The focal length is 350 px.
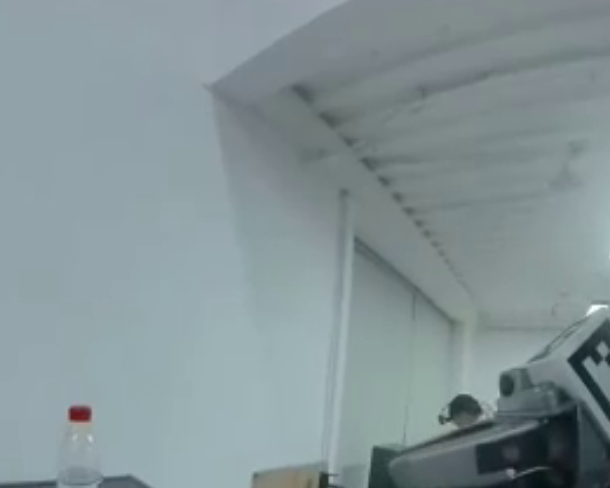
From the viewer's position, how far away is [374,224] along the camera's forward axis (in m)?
2.71

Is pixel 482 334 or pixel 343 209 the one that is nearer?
pixel 343 209

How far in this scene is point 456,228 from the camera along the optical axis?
10.205 feet

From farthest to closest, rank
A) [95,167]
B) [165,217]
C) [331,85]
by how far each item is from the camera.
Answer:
[331,85], [165,217], [95,167]

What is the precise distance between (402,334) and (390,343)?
11.37 inches

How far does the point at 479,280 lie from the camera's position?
4071 mm

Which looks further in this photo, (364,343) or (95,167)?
(364,343)

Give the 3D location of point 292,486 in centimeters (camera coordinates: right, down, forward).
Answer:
(-4.3, 119.7, 148.1)

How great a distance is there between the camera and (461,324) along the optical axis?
483.0cm

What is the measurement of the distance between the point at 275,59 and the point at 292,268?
3.147 feet

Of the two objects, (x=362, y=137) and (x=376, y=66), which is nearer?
(x=376, y=66)

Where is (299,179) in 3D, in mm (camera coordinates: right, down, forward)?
(-30, -357, 2011)

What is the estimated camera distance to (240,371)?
4.638 feet

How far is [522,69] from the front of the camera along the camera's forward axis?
160.0 centimetres

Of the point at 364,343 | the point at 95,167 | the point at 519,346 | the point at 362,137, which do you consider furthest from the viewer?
the point at 519,346

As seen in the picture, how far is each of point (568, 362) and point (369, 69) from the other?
186.8 cm

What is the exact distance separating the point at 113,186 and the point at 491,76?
174.8cm

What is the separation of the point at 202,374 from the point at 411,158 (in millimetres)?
1881

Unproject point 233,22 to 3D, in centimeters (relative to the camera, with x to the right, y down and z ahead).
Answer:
(-31.1, -107.4, 164.0)

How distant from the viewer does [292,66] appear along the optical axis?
147.9 cm

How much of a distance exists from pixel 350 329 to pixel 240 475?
1429 mm

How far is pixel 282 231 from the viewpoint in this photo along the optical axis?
181.5 cm

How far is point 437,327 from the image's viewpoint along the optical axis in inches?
169.08
